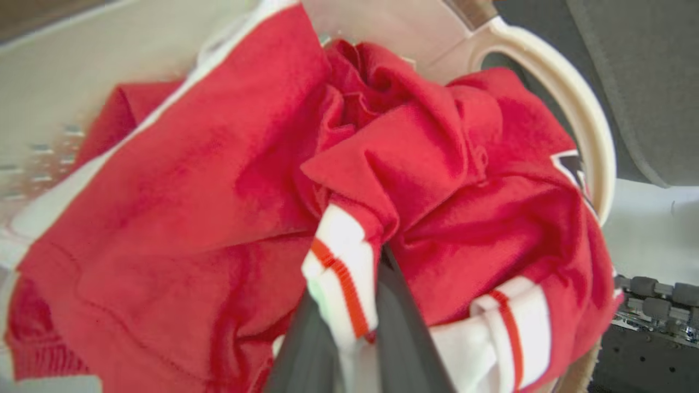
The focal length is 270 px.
- lens-to-point at (617, 107) distance (millimeters): 216
- lens-to-point at (634, 101) distance (millimeters): 203
- lens-to-point at (471, 32) distance (millimeters): 109
- lens-to-point at (641, 90) distance (millimeters): 194
- lens-to-point at (617, 91) distance (millimeters): 209
